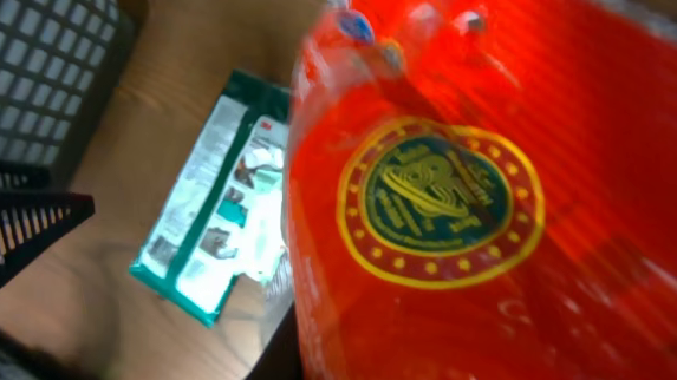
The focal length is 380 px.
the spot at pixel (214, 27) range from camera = 51.9 centimetres.
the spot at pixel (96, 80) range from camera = 51.6 centimetres.
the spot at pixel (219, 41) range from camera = 51.4 centimetres.
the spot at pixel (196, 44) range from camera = 52.3 centimetres.
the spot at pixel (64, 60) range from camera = 46.2 centimetres.
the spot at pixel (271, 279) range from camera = 44.2 centimetres.
